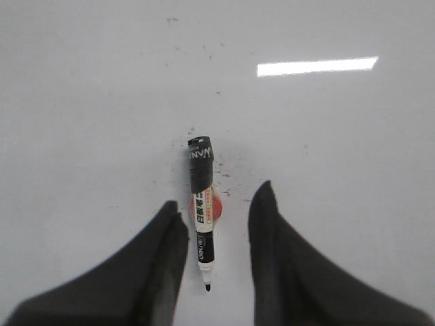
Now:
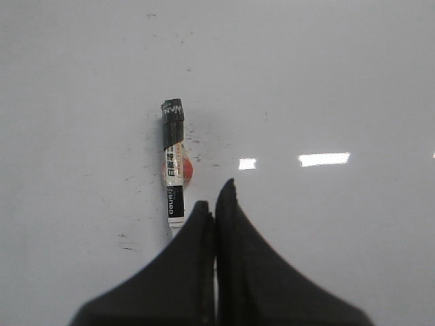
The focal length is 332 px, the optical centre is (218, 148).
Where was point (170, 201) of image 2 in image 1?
[200, 247]
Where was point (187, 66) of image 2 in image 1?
[217, 88]
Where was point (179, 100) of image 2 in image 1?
[207, 139]
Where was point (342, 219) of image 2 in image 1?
[378, 258]
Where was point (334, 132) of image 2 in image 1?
[384, 167]
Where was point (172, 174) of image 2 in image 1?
[202, 220]
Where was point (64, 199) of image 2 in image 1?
[91, 230]
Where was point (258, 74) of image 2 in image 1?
[301, 98]
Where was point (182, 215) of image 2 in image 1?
[212, 260]
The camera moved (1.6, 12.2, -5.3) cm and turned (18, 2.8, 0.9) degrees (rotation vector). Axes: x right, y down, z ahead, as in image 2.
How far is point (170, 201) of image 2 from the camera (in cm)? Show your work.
Same point in image 1: (200, 247)
Lens distortion: small
Corrected for the turn = (200, 247) rotated by (-18, -2.8, -0.9) degrees = (182, 378)
Parallax in y = 378 - 201 = 177 px
Pixels from centre = 378 - 148 = 230 px
Depth = (focal length * move down - pixels from centre * move ahead) / parallax = (332 * 12.2 - 230 * (-5.3)) / 177 = (4050.4 - (-1219)) / 177 = 5269.4 / 177 = 29.8 cm
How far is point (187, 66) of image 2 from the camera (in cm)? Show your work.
Same point in image 1: (217, 88)
Lens distortion: small
Corrected for the turn = (217, 88) rotated by (-18, -2.8, -0.9) degrees = (201, 193)
Parallax in y = 193 - 66 = 127 px
Pixels from centre = 193 - 148 = 45 px
Depth = (focal length * move down - pixels from centre * move ahead) / parallax = (332 * 12.2 - 45 * (-5.3)) / 127 = (4050.4 - (-238.5)) / 127 = 4288.9 / 127 = 33.8 cm
